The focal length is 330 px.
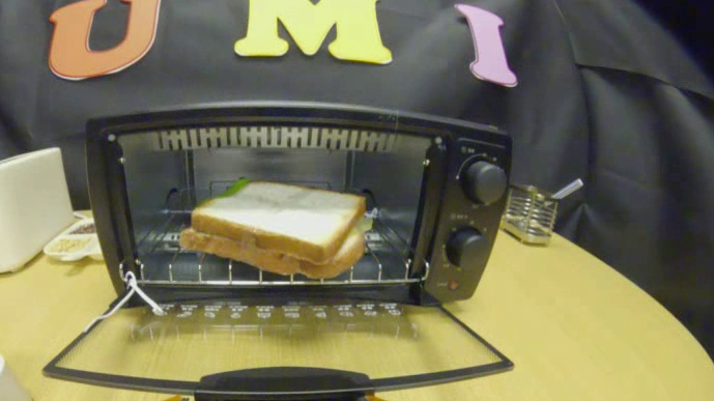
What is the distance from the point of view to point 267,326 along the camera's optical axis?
25.1cm

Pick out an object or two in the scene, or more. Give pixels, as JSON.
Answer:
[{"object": "wire rack", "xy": [267, 283]}, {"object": "counter", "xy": [596, 357]}]

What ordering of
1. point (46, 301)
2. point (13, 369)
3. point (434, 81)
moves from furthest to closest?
point (434, 81)
point (46, 301)
point (13, 369)

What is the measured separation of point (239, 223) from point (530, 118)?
923 millimetres

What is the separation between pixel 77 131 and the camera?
51.2 centimetres

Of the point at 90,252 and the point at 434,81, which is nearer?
the point at 90,252

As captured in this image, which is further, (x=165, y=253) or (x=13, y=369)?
(x=165, y=253)

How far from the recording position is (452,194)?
26.3cm

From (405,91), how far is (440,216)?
1.826 feet

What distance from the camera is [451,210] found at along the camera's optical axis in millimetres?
267

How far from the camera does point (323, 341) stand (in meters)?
0.24

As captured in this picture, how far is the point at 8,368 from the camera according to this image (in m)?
0.09

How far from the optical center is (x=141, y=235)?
248 millimetres

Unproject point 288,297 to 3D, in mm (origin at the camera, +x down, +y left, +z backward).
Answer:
(99, 60, -282)

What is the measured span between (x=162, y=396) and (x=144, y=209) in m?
0.19

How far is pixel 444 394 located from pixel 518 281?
256 millimetres

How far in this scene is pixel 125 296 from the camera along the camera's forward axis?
0.703 feet

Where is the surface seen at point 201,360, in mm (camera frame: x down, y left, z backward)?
(130, 109, -193)
